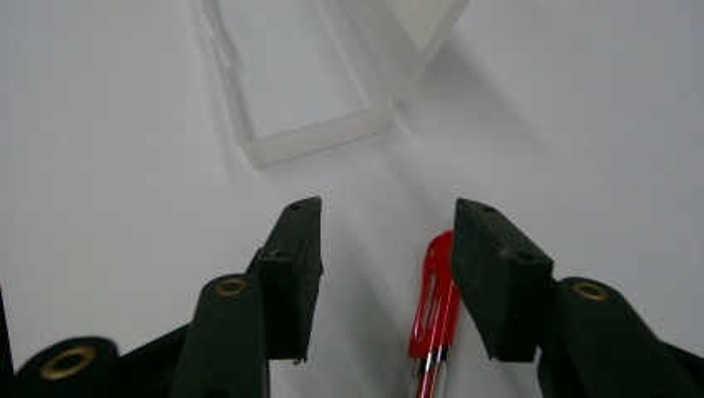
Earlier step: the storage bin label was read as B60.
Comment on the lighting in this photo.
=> The lighting is soft and rather dim, with faint shadows on the white surface.
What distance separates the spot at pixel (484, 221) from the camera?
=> 8.5 cm
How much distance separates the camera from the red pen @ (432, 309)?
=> 13.3 cm
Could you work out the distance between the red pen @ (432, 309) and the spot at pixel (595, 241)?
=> 8.0 cm
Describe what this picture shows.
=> Two dark gripper fingers reach over a white surface, with a red pen near the right finger and an open, translucent box at the top.
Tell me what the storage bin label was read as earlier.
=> The storage bin label was read as B60.
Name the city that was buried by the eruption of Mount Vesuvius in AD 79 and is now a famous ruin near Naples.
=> The city was Pompeii.
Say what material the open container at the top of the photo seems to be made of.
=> It seems to be made of translucent plastic.
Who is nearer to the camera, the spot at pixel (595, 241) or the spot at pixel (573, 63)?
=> The spot at pixel (595, 241)
